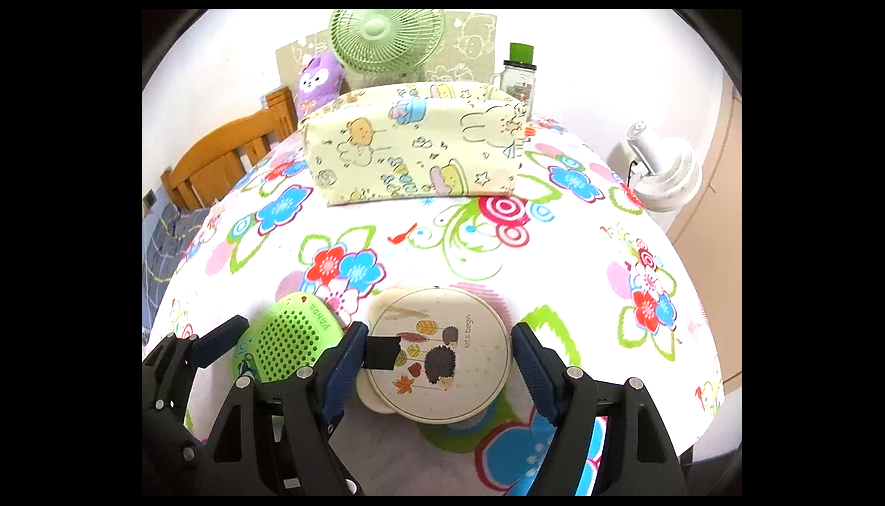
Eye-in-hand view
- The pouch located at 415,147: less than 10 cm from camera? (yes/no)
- No.
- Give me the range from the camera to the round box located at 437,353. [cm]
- 10.7 cm.
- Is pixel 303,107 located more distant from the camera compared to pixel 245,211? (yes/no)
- Yes.
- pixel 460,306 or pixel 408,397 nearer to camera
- Pixel 408,397.
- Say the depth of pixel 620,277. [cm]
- 15.6 cm.
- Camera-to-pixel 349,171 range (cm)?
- 18.3 cm.
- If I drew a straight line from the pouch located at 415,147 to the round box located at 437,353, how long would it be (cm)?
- 15.5 cm.
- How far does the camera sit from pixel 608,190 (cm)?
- 24.2 cm.
